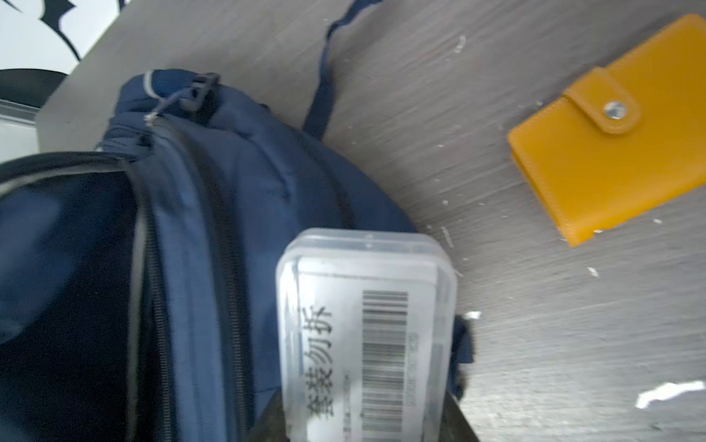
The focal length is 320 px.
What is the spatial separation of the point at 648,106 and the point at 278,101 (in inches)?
11.51

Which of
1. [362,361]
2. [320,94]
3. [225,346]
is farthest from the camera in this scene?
[320,94]

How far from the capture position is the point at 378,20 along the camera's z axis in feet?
0.881

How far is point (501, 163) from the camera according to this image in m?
0.220

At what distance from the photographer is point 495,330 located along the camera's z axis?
224 millimetres

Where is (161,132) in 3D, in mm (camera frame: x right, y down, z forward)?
(-113, -49, 194)

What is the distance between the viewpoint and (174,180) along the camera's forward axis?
0.584ft

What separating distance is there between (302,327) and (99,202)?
19.8 centimetres

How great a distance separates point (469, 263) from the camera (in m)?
0.233

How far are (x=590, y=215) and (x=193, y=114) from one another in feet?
0.962

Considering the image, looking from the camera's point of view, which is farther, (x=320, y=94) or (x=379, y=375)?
(x=320, y=94)

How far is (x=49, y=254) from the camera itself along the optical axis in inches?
7.44

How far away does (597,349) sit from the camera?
193 millimetres

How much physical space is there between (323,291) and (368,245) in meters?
0.014

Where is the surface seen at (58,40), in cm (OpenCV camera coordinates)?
(-49.2, -28.3, 55.0)

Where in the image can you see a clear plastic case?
(369, 328)

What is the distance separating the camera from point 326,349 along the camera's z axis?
7.8 centimetres

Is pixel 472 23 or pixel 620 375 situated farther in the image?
pixel 472 23
